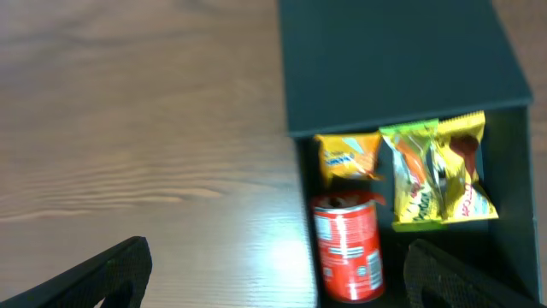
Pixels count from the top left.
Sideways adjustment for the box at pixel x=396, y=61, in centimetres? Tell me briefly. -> 11.0 cm right, approximately.
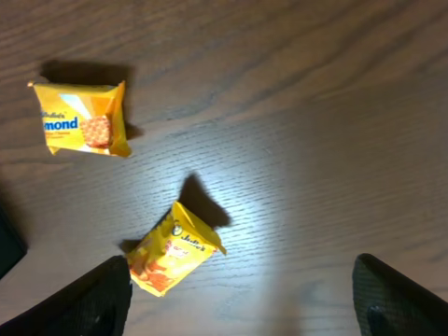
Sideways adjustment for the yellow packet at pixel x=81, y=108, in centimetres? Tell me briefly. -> 11.3 cm left, approximately.
